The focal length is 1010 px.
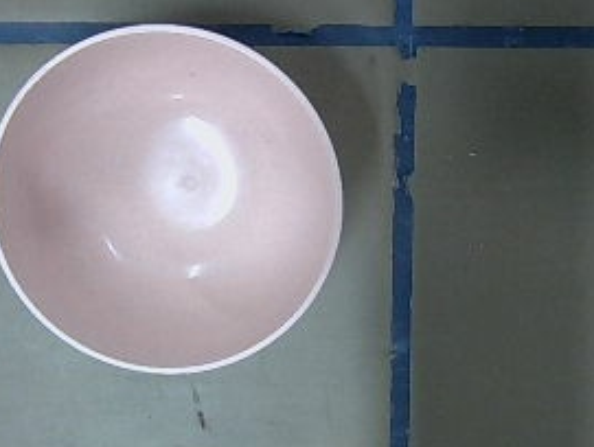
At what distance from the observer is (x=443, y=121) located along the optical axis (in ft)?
1.618

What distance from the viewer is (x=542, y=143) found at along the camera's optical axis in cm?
49.3

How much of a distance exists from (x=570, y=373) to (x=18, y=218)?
0.281 metres

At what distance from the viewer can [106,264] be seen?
490mm

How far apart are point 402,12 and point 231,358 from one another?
7.19 inches

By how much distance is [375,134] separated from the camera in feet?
1.627

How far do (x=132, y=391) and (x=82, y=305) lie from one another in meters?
0.076

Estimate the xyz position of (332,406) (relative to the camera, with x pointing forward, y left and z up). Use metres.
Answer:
(0.521, -0.018, -0.095)

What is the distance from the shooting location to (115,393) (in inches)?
20.62

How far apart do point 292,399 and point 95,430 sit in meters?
0.103

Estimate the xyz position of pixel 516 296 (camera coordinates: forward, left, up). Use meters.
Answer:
(0.507, -0.111, -0.037)

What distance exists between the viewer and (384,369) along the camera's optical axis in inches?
20.35

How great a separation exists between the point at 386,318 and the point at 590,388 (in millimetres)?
113

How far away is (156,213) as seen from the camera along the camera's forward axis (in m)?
0.495

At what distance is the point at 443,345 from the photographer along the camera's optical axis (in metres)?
0.513

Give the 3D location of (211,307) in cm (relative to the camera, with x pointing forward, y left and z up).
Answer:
(48.1, 4.0, -4.0)

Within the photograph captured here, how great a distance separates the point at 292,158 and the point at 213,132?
46mm

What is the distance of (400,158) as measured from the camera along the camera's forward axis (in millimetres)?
497
